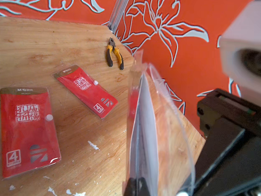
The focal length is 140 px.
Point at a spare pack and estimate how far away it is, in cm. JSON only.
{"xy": [28, 131], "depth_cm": 25.1}
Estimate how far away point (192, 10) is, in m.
0.509
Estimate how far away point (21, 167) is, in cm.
22.1
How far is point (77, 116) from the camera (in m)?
0.328
